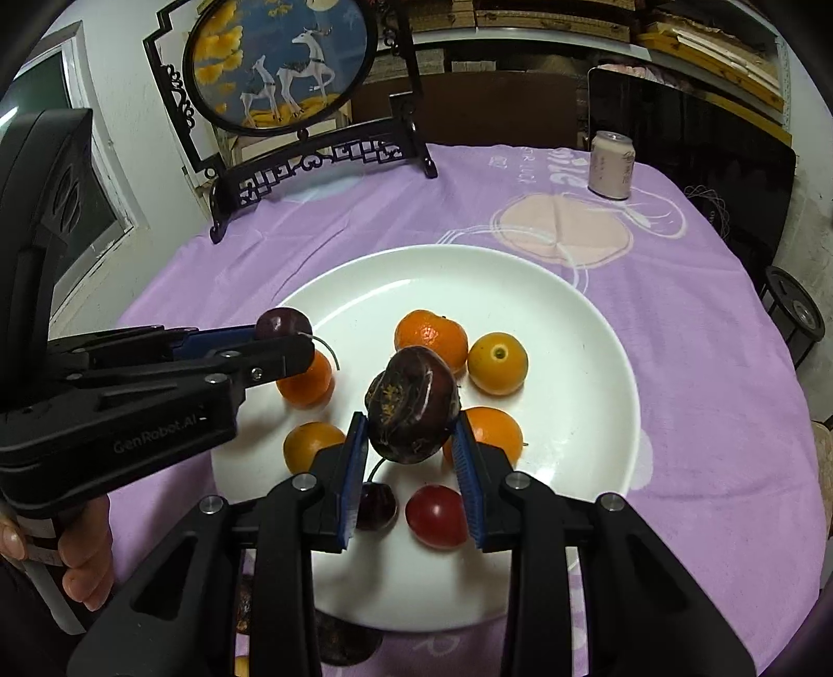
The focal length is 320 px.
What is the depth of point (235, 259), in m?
0.36
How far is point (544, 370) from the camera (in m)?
0.19
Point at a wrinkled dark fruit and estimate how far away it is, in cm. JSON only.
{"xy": [411, 411], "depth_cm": 10.3}
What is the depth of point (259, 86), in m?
0.33
